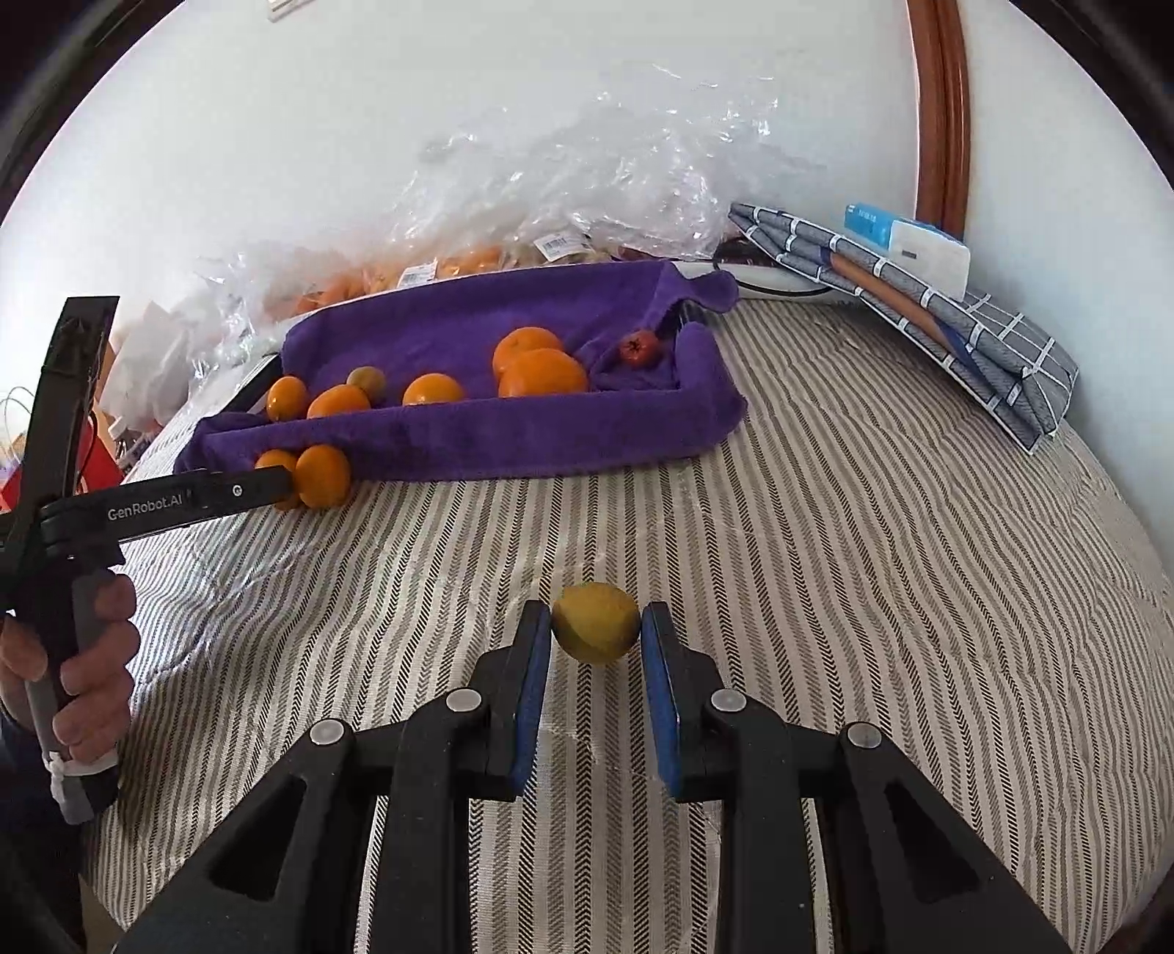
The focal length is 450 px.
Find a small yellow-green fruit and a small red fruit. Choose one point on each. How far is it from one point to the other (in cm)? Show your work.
Small yellow-green fruit: pixel (595, 622), depth ≈ 11.6 cm
Small red fruit: pixel (637, 347), depth ≈ 24.4 cm
Gap across the image ≈ 12.0 cm
Depth gap = 24.4 − 11.6 = 12.8 cm
Distance = √(gap across the image² + depth gap²) = √(12.0² + 12.8²) = 17.5 cm
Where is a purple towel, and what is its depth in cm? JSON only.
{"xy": [514, 434], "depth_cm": 19.5}
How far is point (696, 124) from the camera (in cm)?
26.3
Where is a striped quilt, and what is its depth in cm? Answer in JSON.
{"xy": [844, 558], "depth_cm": 16.0}
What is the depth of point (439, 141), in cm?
37.8
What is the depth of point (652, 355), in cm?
24.3
